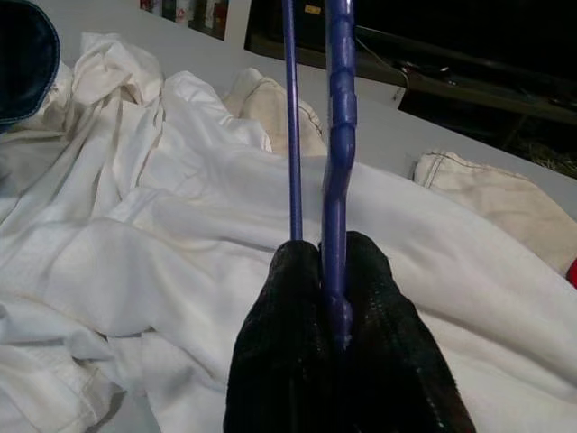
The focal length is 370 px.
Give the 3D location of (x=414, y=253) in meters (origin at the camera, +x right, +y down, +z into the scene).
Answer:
(0.062, 0.021, 0.182)

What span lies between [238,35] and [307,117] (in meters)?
0.798

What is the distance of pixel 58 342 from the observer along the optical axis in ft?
0.610

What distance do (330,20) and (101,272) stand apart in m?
0.162

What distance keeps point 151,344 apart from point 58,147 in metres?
0.217

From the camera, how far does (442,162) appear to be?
1.514 ft

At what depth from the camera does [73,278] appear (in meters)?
0.182

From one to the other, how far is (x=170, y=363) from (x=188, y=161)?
17.7 cm

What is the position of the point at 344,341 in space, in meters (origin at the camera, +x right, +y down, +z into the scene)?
(0.010, 0.025, 0.070)

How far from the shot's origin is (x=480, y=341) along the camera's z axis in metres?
0.179

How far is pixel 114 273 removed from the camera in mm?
181

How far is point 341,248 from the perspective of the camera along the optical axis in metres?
0.078

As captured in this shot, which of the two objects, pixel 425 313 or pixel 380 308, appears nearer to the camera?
pixel 380 308

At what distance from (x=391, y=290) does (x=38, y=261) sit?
0.628 feet

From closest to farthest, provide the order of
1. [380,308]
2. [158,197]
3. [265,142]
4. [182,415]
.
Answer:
[380,308]
[182,415]
[158,197]
[265,142]

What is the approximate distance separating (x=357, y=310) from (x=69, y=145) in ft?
1.054

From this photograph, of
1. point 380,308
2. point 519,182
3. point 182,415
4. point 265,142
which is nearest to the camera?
point 380,308

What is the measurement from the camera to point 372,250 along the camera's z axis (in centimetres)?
8.2

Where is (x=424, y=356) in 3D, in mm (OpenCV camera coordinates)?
(22, 23, 59)

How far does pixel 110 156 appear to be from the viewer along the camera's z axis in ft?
1.015

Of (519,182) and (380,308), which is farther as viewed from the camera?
(519,182)

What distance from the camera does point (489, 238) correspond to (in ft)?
0.646
